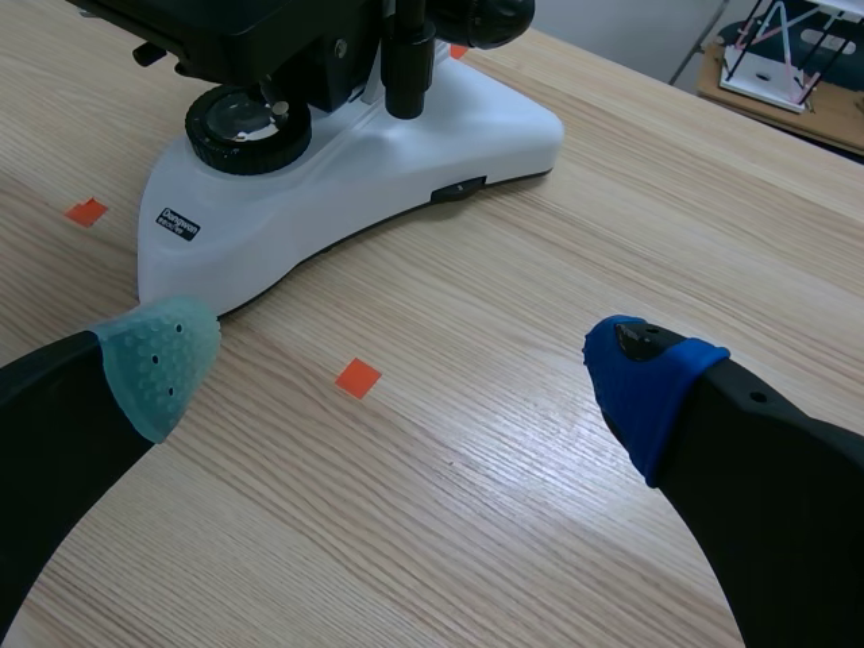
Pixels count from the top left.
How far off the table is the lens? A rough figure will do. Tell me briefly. The lens's height over the table is 283 mm.
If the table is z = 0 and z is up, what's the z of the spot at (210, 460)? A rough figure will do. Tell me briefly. The spot at (210, 460) is 0 mm above the table.
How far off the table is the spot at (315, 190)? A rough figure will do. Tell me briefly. Measured up from the table, the spot at (315, 190) is at 63 mm.
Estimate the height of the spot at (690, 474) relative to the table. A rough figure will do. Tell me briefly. The spot at (690, 474) is 198 mm above the table.
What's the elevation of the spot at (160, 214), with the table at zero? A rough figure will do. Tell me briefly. Measured up from the table, the spot at (160, 214) is at 57 mm.
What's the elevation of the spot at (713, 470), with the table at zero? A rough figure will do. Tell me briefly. Measured up from the table, the spot at (713, 470) is at 204 mm.
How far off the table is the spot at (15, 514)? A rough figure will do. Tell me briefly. Relative to the table, the height of the spot at (15, 514) is 197 mm.
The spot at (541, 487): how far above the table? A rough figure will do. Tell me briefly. The spot at (541, 487) is 0 mm above the table.
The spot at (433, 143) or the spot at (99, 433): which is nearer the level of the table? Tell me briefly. Of the spot at (433, 143) and the spot at (99, 433), the spot at (433, 143) is lower.
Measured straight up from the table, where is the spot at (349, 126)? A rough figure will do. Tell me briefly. The spot at (349, 126) is 71 mm above the table.
